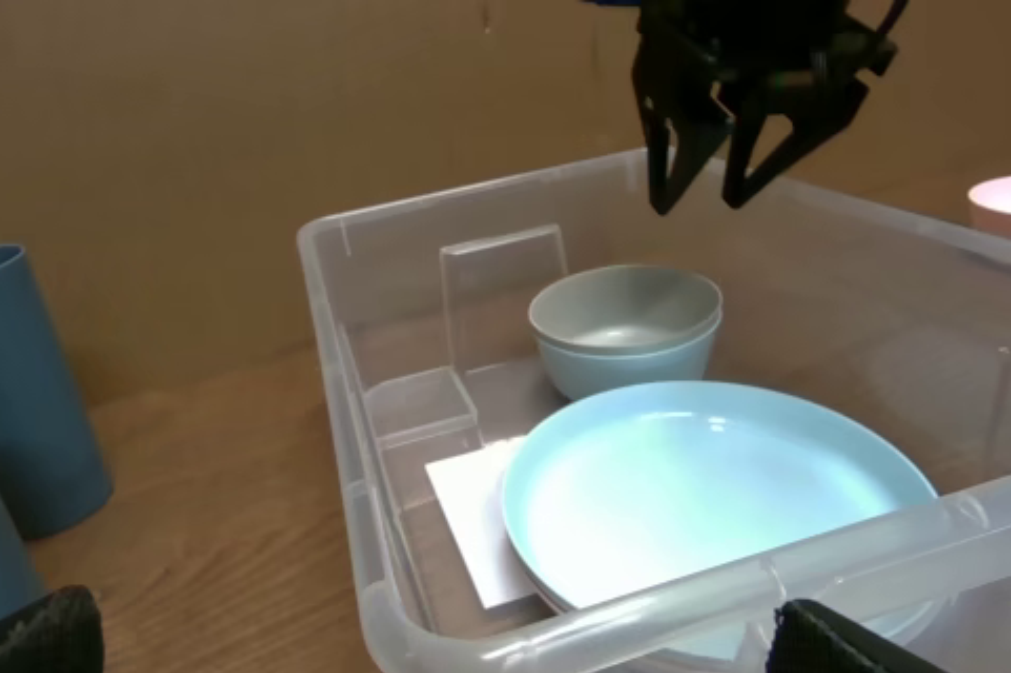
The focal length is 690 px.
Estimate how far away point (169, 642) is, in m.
0.331
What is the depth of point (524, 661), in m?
0.126
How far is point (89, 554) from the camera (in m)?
0.404
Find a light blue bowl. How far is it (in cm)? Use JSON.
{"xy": [587, 375], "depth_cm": 38.9}
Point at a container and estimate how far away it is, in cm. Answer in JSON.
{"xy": [917, 322], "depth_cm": 30.9}
